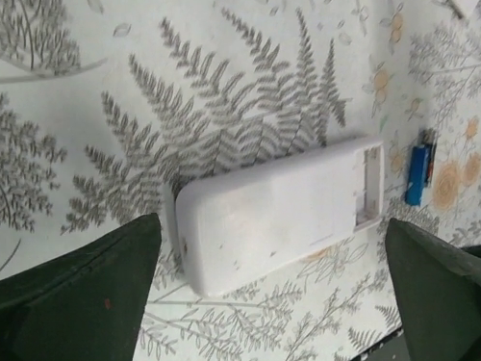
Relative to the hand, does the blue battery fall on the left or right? Right
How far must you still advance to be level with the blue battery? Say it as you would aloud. Twelve centimetres
